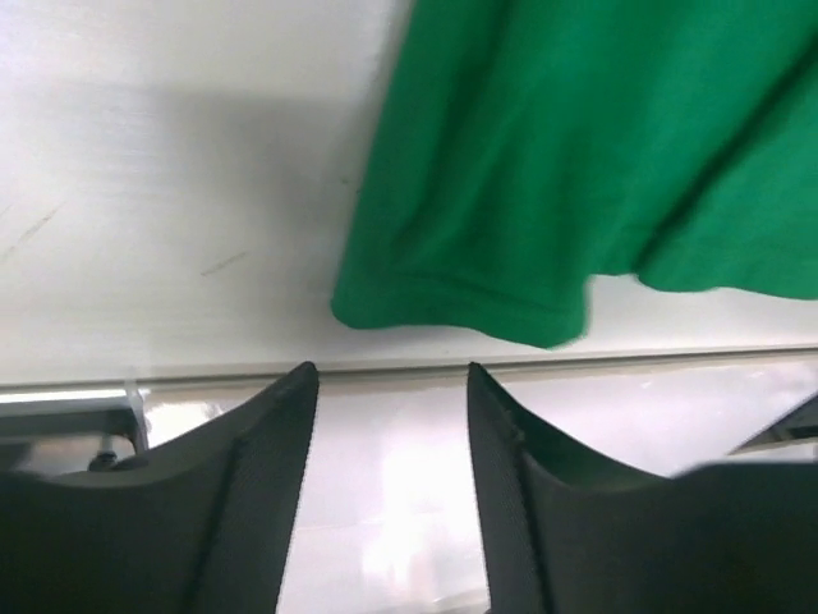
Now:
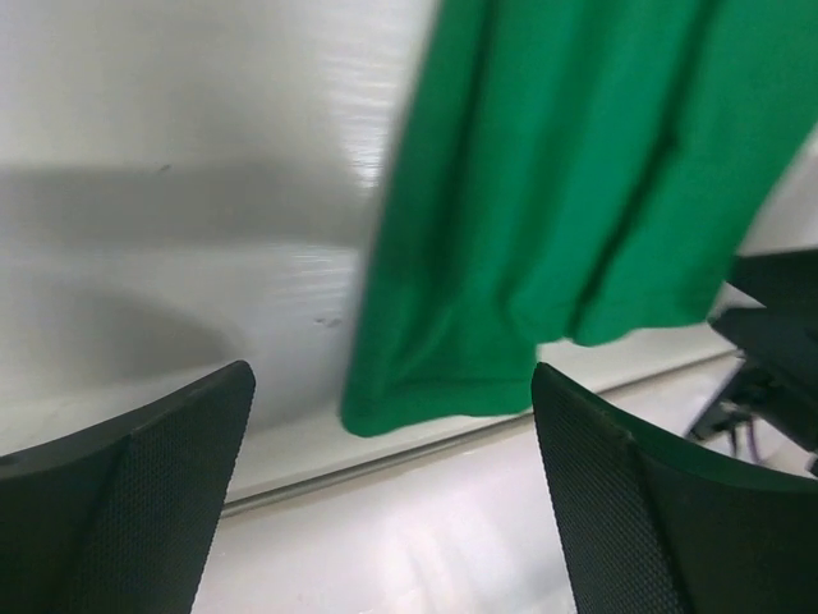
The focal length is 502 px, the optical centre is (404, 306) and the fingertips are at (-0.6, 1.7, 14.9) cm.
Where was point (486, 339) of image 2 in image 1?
[526, 248]
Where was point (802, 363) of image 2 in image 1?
out of view
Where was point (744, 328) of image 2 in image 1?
out of view
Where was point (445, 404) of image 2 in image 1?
[459, 314]
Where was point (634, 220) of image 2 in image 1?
[761, 128]
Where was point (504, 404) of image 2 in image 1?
[538, 335]
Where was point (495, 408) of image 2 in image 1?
[526, 337]
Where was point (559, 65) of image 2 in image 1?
out of view
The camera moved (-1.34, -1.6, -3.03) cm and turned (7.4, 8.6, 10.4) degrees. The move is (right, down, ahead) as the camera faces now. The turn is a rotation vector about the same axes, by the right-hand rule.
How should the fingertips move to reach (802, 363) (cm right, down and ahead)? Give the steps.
Match in image 1: out of view, so can't triangulate
Depth ≈ 21.7 cm
Right of the camera ≈ 17.6 cm
Down from the camera ≈ 2.6 cm
From the fingertips = (right, down, depth) − fingertips = (17.6, 2.6, 21.7) − (-0.6, 1.7, 14.9) = (18.2, 0.9, 6.8) cm
Between the fingers? no
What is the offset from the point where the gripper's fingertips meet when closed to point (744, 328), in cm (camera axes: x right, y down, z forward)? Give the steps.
Match in image 1: out of view, so can't triangulate
Depth ≈ 22.9 cm
Right of the camera ≈ 15.8 cm
Down from the camera ≈ 1.0 cm
From the fingertips = (right, down, depth) − fingertips = (15.8, 1.0, 22.9) − (-0.6, 1.7, 14.9) = (16.4, -0.7, 8.0) cm
Between the fingers? no
